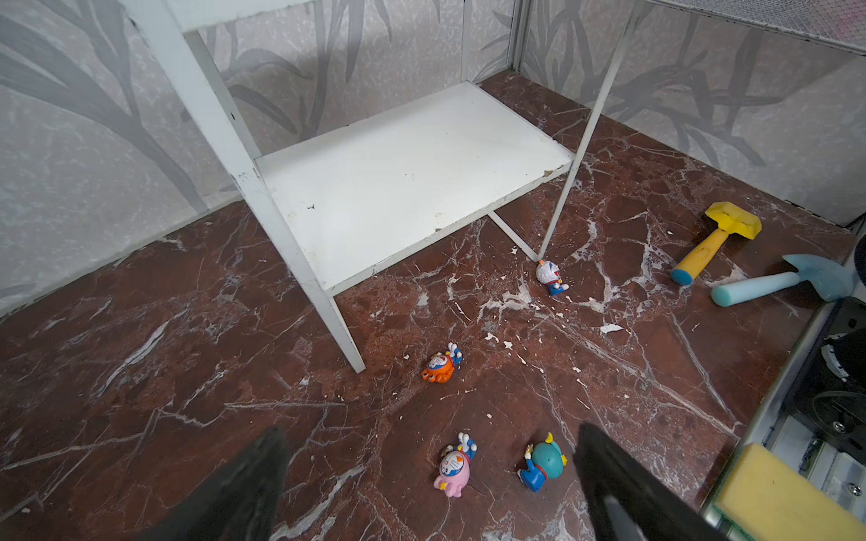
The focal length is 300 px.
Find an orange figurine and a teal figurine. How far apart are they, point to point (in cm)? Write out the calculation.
Orange figurine: at (437, 373), depth ≈ 33.9 cm
Teal figurine: at (545, 459), depth ≈ 29.1 cm
Offset across the image ≈ 12.0 cm
Depth offset = 33.9 - 29.1 = 4.8 cm
Distance = √(offset across the image² + depth offset²) = √(12.0² + 4.8²) = 12.9 cm
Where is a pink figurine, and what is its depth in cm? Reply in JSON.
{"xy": [452, 479], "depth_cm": 28.4}
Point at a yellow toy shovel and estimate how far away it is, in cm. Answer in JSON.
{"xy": [741, 222], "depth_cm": 43.7}
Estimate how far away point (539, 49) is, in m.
0.766
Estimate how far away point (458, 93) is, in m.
0.398
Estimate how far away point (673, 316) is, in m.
0.392
